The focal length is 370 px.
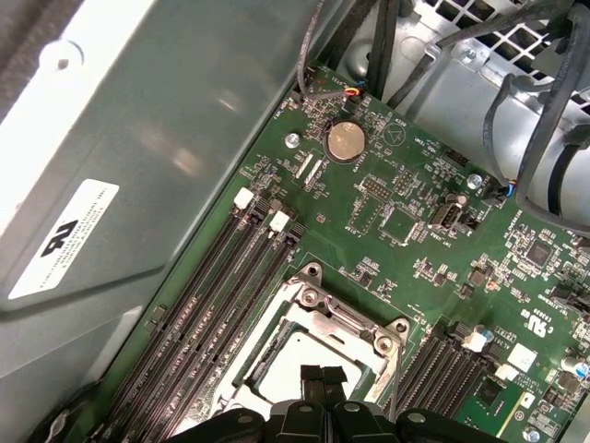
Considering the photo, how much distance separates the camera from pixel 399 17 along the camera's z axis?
0.215m

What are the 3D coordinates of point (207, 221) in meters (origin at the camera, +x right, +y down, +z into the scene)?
(-0.046, -0.002, 0.192)

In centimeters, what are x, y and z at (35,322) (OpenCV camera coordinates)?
(-6.6, 2.4, 9.1)

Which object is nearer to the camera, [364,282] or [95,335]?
[95,335]

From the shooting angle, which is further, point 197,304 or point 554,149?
point 554,149

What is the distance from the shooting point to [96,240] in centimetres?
9.7

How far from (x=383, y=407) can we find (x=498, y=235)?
0.111m

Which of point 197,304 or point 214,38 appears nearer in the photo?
point 214,38

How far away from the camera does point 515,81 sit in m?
0.208

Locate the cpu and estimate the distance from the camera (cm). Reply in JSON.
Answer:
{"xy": [304, 354], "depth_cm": 18.5}

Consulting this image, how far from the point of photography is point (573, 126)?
21.0 cm

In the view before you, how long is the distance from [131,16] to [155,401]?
19.3 centimetres

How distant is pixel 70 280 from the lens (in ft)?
0.315

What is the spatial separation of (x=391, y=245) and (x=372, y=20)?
131mm

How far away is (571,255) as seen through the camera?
19.8cm

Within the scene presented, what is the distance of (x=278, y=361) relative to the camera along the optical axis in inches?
7.24

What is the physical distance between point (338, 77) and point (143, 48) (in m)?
0.147

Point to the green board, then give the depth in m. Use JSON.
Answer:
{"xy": [415, 212], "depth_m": 0.196}

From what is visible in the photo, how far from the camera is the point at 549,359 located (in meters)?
0.197
